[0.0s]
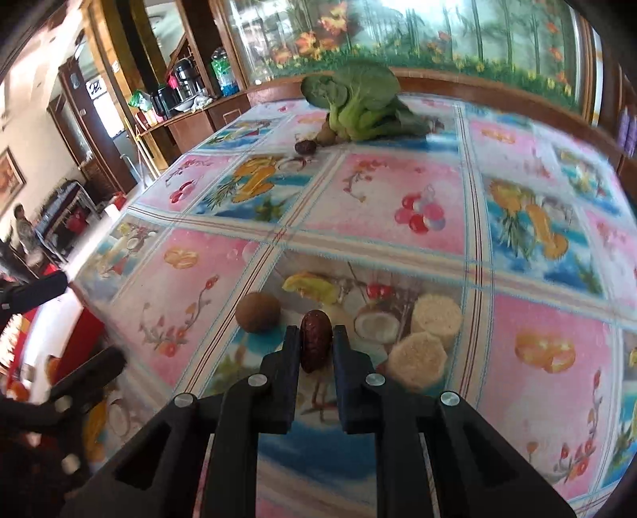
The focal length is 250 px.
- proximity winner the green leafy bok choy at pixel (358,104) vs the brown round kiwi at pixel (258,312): brown round kiwi
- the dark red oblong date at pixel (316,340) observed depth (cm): 11.2
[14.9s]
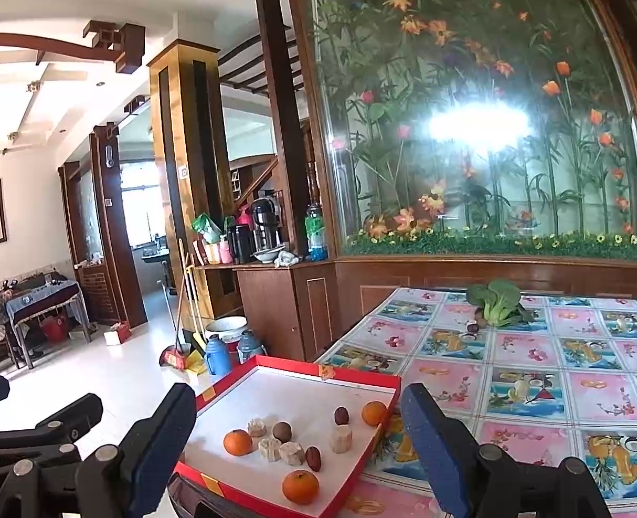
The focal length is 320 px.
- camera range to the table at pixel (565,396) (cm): 32.7
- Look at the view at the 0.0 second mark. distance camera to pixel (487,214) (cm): 15.2
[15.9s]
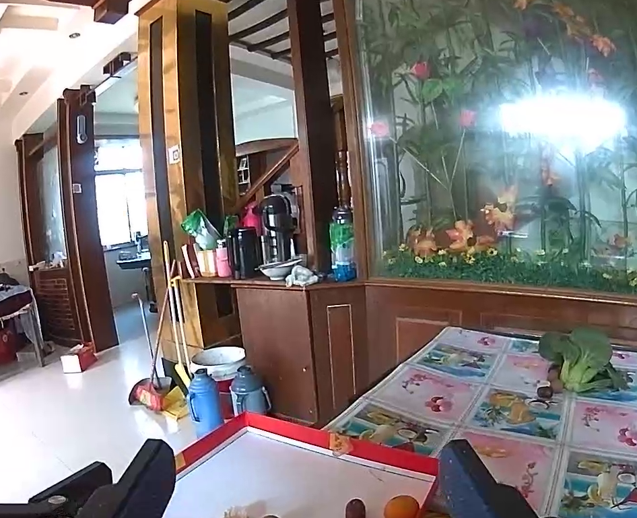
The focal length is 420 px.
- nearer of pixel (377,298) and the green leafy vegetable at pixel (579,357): green leafy vegetable at pixel (579,357)
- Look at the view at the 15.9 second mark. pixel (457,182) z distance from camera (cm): 148.4
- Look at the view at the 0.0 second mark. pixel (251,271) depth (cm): 16.4
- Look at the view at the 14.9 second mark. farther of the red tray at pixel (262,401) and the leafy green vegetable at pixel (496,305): leafy green vegetable
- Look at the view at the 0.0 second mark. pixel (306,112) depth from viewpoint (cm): 36.1
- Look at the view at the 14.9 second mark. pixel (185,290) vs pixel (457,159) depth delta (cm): 76.7
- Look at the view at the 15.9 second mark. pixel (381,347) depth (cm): 165.4
